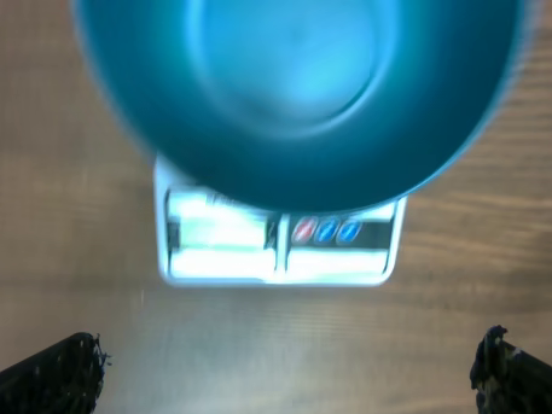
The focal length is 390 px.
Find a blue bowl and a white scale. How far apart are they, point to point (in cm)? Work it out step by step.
Blue bowl: pixel (312, 101), depth ~ 21.5 cm
White scale: pixel (232, 243), depth ~ 24.3 cm
Offset across the image ~ 9.2 cm
Depth offset = 24.3 - 21.5 = 2.8 cm
Distance = sqrt(offset across the image**2 + depth offset**2) = sqrt(9.2**2 + 2.8**2) = 9.6 cm
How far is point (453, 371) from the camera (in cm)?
30.3
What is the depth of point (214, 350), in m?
0.278
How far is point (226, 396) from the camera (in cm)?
28.7
